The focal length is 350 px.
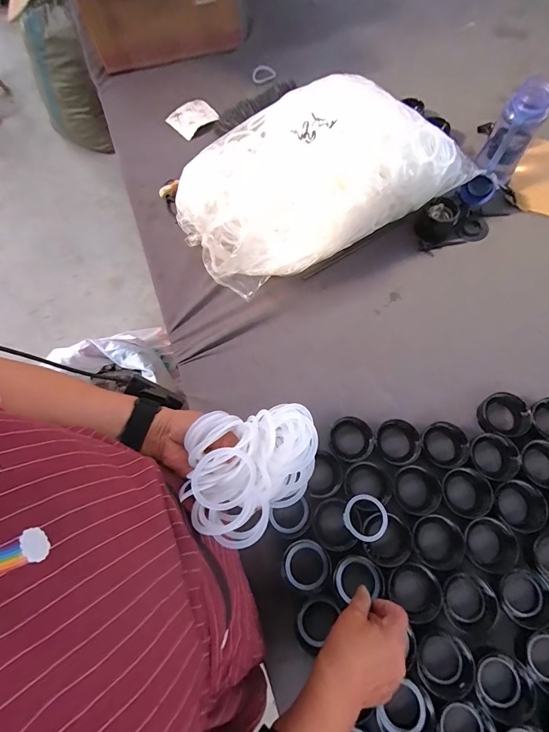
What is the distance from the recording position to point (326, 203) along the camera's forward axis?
569mm

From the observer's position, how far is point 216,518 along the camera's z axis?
0.319 m

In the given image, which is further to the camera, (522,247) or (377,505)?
(522,247)

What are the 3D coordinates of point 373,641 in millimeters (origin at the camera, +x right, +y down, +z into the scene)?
(108, 299, 376)

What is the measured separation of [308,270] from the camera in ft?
2.142

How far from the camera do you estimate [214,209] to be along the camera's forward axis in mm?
631

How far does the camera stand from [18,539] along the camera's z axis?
0.169 m

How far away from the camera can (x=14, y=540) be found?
0.168 meters

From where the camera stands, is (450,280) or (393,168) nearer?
(393,168)

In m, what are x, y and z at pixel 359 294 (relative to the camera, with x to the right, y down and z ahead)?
(0.158, -0.134, 0.643)

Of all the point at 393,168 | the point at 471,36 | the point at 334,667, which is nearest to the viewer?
the point at 334,667

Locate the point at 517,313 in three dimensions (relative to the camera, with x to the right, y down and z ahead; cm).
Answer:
(45.8, -9.8, 65.4)

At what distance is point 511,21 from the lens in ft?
2.879

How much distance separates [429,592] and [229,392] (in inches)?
16.28

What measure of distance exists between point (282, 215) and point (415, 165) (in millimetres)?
234

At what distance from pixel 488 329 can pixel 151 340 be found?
2.868ft

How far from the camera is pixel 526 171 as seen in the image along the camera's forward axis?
0.712m

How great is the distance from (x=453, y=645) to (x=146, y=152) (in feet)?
4.147

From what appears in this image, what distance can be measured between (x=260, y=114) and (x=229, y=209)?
0.625 feet

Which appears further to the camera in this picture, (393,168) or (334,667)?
(393,168)

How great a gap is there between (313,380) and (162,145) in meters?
0.825

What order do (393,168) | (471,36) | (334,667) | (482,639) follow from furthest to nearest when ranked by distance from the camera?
(471,36), (393,168), (482,639), (334,667)

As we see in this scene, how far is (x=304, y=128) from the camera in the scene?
562 mm
